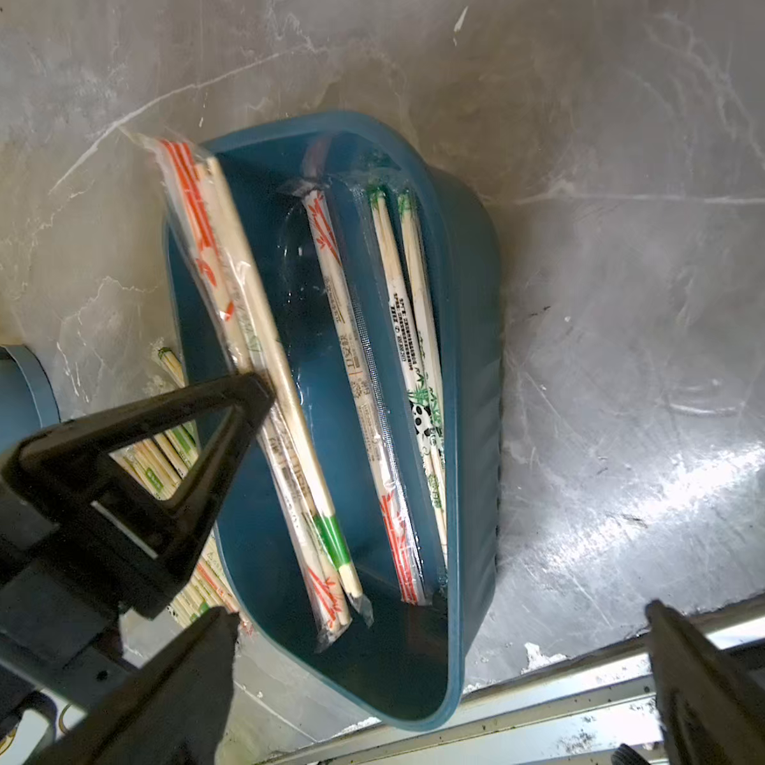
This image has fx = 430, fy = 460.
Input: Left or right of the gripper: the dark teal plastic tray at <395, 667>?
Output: The answer is left.
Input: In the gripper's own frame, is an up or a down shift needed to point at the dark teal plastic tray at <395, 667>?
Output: The gripper should go down.
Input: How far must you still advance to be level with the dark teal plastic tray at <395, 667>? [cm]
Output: 7.8 centimeters or so.
